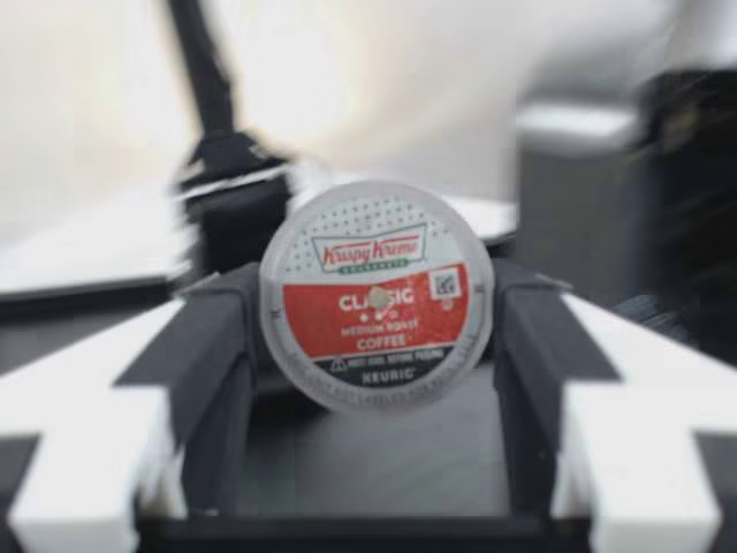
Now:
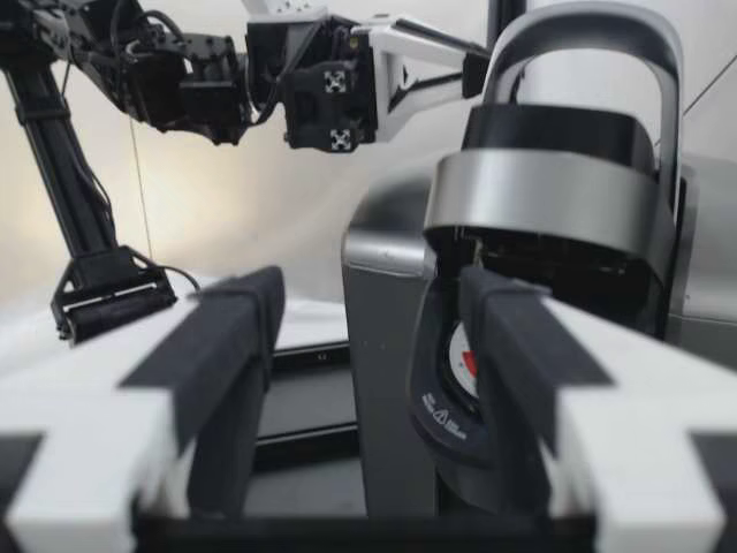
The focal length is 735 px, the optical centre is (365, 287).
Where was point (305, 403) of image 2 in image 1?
hidden
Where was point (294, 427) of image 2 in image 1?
hidden
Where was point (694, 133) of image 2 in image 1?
out of view
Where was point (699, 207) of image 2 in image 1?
out of view
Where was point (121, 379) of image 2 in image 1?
on the gripper
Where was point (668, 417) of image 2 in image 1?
on the gripper
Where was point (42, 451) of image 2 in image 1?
on the gripper
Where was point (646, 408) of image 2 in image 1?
on the gripper
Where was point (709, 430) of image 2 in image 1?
on the gripper
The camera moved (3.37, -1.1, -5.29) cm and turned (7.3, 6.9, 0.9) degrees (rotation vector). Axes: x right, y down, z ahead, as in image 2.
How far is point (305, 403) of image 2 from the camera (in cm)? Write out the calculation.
In image 1: hidden, so can't triangulate
Depth ≈ 72.8 cm
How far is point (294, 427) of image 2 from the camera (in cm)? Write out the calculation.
In image 1: hidden, so can't triangulate
Depth ≈ 69.0 cm
